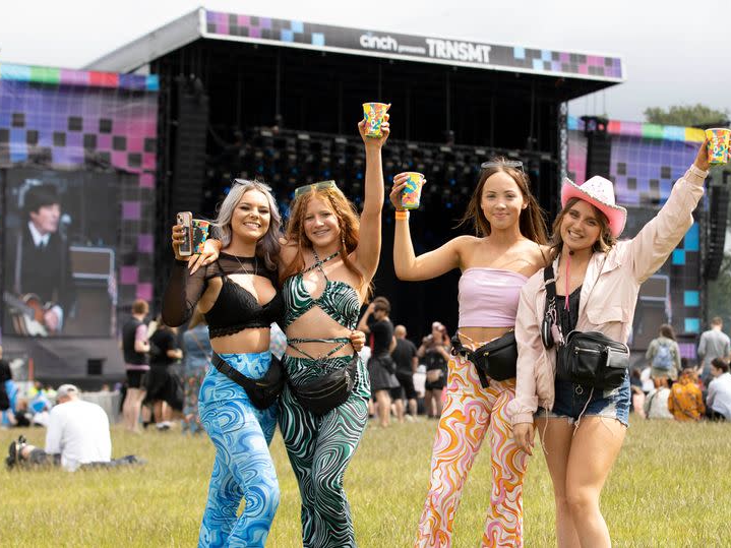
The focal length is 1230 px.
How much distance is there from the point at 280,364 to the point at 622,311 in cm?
155

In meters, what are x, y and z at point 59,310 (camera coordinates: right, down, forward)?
(-5.84, 0.70, 23.54)

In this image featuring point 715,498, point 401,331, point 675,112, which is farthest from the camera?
point 675,112

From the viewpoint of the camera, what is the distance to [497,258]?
558 centimetres

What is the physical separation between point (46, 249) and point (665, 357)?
1180cm

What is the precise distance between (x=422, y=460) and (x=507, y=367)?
6.32 m

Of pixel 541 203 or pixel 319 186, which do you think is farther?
pixel 541 203

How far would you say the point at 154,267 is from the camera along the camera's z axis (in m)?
24.3

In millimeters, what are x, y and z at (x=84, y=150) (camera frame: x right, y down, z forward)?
(-5472, -2399, 24076)

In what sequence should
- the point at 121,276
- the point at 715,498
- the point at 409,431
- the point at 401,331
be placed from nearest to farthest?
the point at 715,498 < the point at 409,431 < the point at 401,331 < the point at 121,276

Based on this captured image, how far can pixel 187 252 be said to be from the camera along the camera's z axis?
5.24 meters

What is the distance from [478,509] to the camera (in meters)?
8.31

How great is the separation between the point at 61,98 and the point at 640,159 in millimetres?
13452

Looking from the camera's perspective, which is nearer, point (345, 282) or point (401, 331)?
point (345, 282)

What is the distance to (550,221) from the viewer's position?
2719 cm

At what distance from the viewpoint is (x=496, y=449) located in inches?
210

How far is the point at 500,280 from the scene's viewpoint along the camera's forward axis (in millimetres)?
5465

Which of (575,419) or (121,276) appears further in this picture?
(121,276)

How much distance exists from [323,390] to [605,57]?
74.1 ft

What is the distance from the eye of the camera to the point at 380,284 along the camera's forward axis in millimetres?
31781

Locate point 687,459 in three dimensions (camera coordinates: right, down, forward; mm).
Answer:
(2676, 1536, 10251)

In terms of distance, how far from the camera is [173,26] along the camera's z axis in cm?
2373

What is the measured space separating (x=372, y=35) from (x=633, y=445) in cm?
1433
